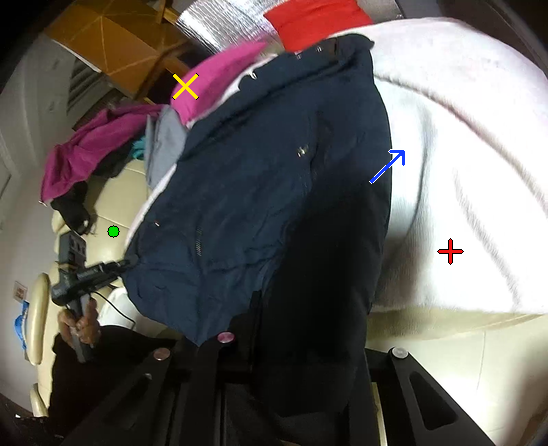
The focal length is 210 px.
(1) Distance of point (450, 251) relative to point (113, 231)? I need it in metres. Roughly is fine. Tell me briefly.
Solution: approx 1.00 metres
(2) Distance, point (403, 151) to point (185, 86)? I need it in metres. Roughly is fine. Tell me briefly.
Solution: ~0.82 metres
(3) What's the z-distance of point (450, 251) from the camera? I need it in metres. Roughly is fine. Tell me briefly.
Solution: Depth: 0.10 metres.
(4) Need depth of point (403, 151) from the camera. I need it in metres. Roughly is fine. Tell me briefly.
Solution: Roughly 0.13 metres.
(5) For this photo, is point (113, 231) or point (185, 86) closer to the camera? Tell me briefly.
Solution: I'd say point (185, 86).
